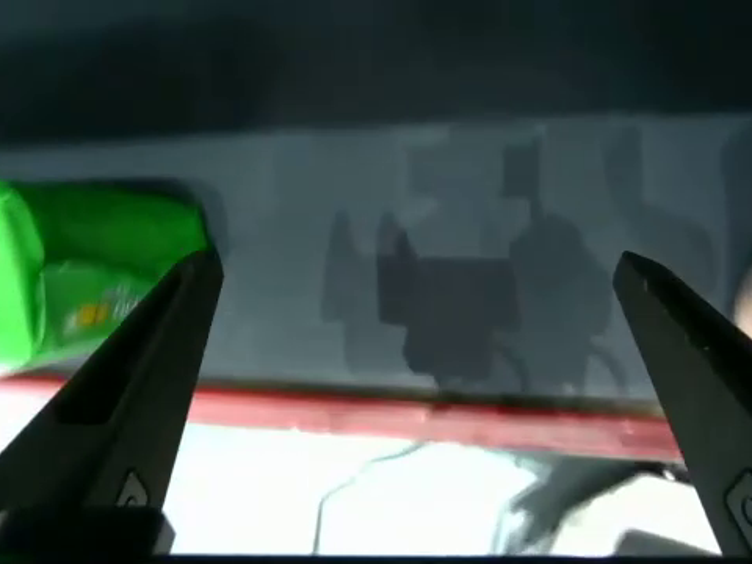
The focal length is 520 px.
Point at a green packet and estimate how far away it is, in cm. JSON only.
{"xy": [24, 265], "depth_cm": 16.9}
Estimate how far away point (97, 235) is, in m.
0.194
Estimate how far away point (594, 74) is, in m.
0.247
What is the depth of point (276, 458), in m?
0.266
